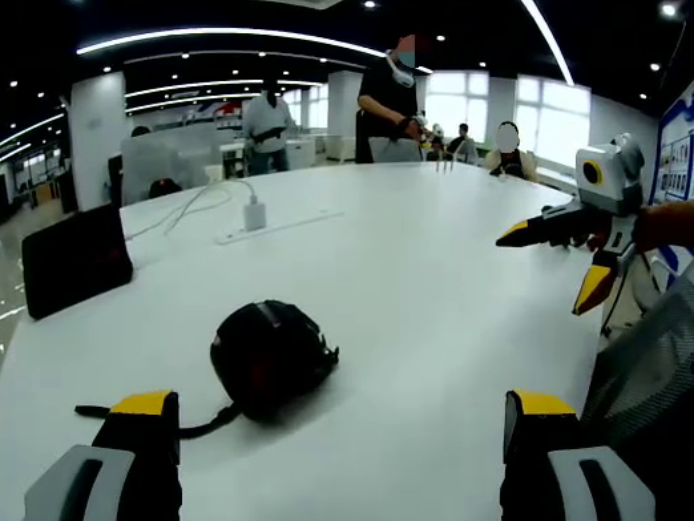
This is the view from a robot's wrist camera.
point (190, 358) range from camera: 25.2 cm.
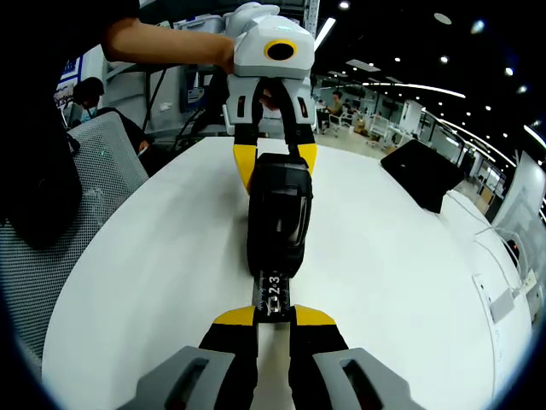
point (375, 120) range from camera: 359.0 cm.
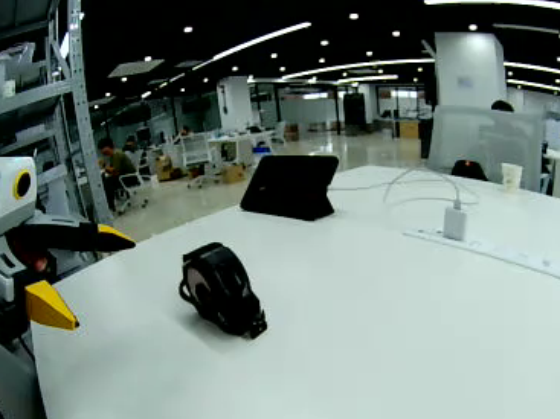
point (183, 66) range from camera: 531.1 cm.
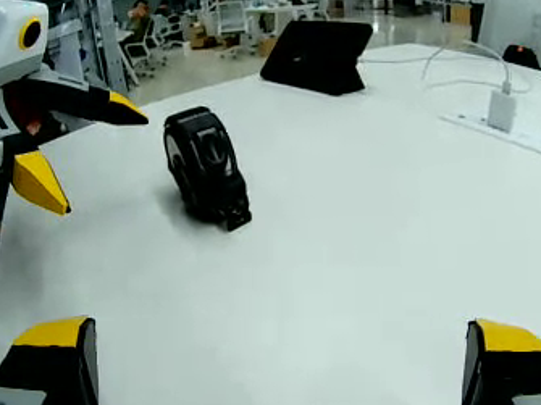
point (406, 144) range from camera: 38.0 cm.
